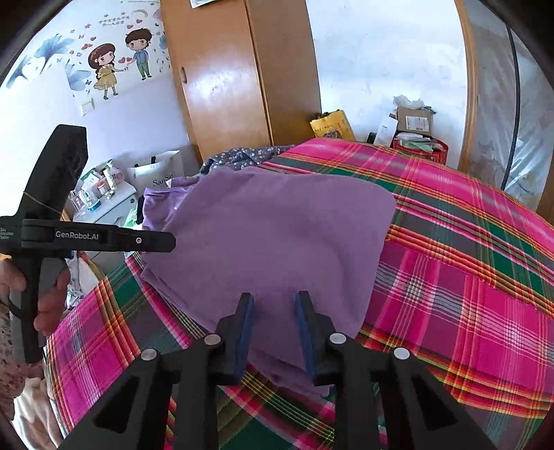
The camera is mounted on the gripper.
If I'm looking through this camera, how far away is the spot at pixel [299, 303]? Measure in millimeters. Depth: 109 millimeters.
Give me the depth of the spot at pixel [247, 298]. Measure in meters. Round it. It's 0.11 meters away.
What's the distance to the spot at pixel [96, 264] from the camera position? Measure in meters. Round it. I'd estimate 0.78 meters.
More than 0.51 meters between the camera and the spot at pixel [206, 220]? nope
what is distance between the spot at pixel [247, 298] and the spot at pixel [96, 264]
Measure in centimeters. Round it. Estimated: 111 centimeters.
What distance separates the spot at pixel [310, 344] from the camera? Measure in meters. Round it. It's about 0.08 meters away.
